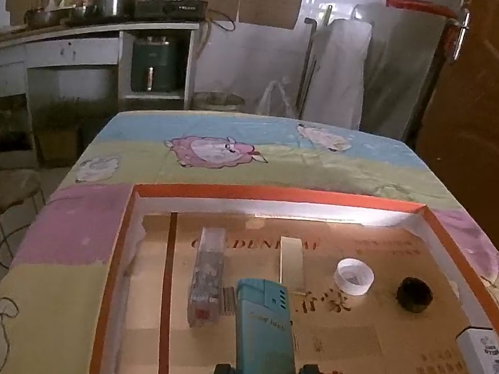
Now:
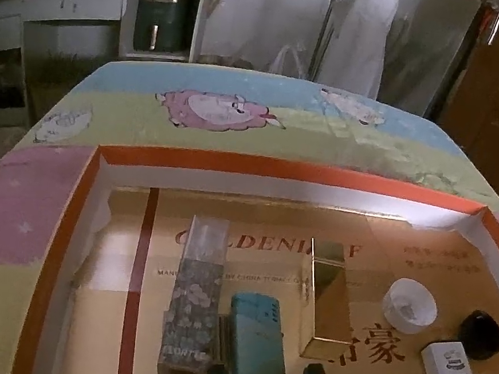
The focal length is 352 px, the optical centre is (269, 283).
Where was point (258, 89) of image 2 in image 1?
[245, 131]
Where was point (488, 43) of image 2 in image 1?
[454, 59]
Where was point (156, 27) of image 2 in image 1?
[151, 69]
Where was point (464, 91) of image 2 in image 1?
[437, 107]
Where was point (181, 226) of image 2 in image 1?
[195, 236]
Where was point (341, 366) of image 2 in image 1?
[303, 313]
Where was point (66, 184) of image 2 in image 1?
[109, 212]
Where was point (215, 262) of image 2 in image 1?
[218, 253]
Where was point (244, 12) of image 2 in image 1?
[231, 50]
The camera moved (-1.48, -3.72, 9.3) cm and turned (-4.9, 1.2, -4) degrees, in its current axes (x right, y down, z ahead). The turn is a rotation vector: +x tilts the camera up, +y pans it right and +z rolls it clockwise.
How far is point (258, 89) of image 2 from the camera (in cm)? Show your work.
Same point in image 1: (245, 131)
Lens distortion: too large to triangulate
Depth by eye: about 38.8 cm
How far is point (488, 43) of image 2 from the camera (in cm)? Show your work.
Same point in image 1: (454, 59)
Lens distortion: too large to triangulate
Depth by eye: about 67.2 cm
